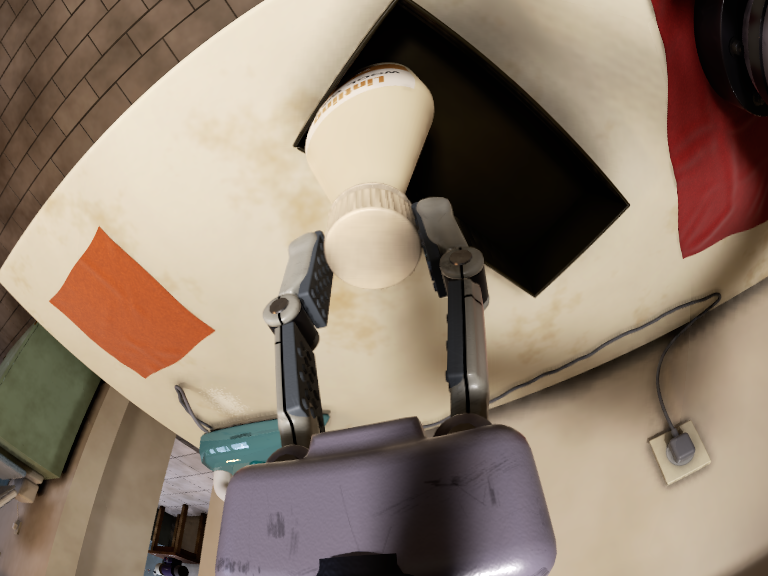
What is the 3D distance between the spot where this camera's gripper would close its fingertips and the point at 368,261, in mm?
6

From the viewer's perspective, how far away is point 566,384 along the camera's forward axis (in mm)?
658

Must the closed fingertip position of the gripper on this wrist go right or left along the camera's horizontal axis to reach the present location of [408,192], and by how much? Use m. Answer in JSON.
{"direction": "right", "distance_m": 0.028}

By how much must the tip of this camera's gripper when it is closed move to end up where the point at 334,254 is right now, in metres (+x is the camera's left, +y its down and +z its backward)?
(0.013, -0.001, -0.003)

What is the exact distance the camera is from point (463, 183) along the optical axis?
396 mm

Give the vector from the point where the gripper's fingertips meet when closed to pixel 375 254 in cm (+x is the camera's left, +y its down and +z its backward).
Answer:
(-0.1, -0.1, -0.4)

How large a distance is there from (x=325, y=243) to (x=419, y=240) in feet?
0.104

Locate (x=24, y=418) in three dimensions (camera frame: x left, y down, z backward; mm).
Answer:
(1670, 606, -1193)

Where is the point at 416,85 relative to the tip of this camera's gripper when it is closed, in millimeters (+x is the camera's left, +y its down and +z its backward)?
(-24, -120, -98)

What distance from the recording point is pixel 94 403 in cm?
163.5

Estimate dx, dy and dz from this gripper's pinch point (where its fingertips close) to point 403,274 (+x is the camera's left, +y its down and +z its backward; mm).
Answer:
(-11, 5, -10)

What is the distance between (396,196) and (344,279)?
0.035 meters

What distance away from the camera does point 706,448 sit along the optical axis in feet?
1.421

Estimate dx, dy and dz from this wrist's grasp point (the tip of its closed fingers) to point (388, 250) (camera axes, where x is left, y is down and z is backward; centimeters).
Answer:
(-0.5, -0.3, -0.3)

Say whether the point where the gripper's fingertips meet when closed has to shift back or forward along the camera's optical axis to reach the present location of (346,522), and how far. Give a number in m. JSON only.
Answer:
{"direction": "back", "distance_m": 0.080}

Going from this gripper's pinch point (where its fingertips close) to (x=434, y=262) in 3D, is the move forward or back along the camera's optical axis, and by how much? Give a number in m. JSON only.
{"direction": "back", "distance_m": 0.022}

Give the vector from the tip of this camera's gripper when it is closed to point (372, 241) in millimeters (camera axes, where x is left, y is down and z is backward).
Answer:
(0, -5, -1)

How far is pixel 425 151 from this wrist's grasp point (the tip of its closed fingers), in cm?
27.8

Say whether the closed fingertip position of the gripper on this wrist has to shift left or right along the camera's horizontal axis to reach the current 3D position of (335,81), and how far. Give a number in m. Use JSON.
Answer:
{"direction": "left", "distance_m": 0.033}

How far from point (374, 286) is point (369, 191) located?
3.4cm
